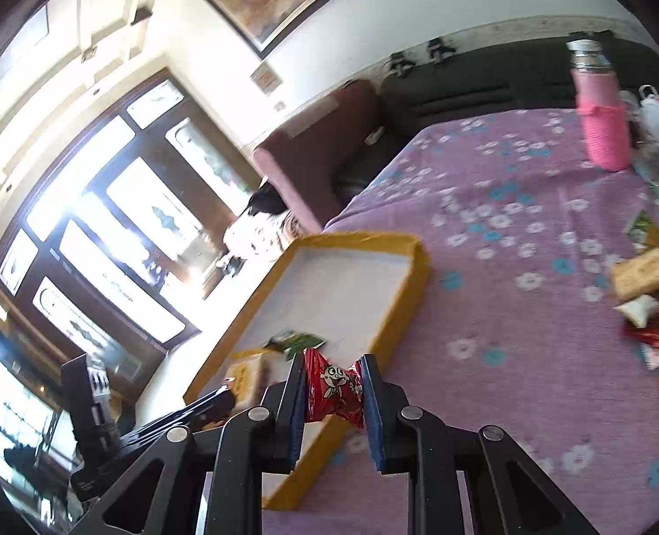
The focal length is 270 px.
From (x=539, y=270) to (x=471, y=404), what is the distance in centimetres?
14.7

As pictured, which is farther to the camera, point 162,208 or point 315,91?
point 162,208

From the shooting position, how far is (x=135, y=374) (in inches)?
96.34

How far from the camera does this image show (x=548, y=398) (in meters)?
0.136

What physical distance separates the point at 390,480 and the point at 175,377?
271.1 cm

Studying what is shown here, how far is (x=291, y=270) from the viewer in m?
0.431

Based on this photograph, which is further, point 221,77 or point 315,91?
point 221,77

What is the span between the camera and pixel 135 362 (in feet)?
8.002

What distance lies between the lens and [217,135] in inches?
114.40

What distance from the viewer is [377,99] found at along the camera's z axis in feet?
5.193

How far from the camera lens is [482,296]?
237mm

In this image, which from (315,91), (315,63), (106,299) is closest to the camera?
(315,63)

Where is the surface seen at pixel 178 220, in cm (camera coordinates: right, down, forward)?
(-171.4, -56.7, 274.8)

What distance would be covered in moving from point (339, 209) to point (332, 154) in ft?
1.063

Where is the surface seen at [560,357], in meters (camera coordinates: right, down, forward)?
(0.184, 0.066, 0.150)

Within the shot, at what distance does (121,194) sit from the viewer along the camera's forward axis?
2272 mm

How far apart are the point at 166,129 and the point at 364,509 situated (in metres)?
3.550

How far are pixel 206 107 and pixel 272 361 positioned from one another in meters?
3.537

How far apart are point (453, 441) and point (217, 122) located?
12.047 feet

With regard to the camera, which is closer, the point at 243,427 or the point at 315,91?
the point at 243,427

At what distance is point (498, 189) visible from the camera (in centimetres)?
29.9

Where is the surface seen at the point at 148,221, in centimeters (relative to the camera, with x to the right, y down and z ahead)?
(-199.5, -54.9, 252.3)

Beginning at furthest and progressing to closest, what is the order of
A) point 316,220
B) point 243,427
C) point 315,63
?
point 315,63, point 316,220, point 243,427
